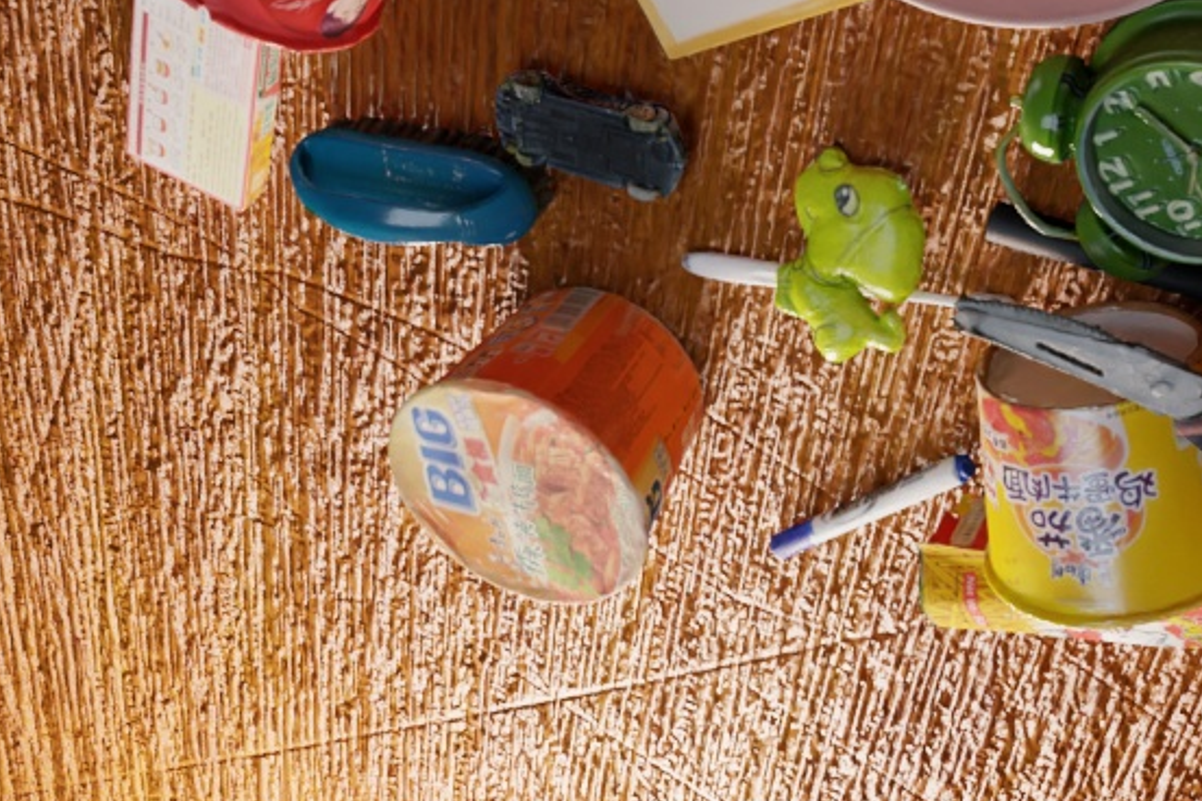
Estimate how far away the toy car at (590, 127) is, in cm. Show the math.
Edge pixels: (494, 104), (686, 163)
True size across the line of sight ≈ 10.1 cm
Size in pixels = √((686 - 494)² + (163 - 104)²) = 201 px
Focal length ≈ 2000 px
Distance = focal length × true size / size in pixels = 2000 × 10.1 / 201 = 100.5 cm
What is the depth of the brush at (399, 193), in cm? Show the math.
Edge pixels: (288, 169), (541, 211)
True size across the line of sight ≈ 13.3 cm
Size in pixels = √((541 - 288)² + (211 - 169)²) = 256 px
Distance = focal length × true size / size in pixels = 2000 × 13.3 / 256 = 103.9 cm
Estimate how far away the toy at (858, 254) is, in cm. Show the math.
Edge pixels: (835, 145), (835, 362)
True size across the line of sight ≈ 10.6 cm
Size in pixels = 362 - 145 = 217 px
Distance = focal length × true size / size in pixels = 2000 × 10.6 / 217 = 97.7 cm
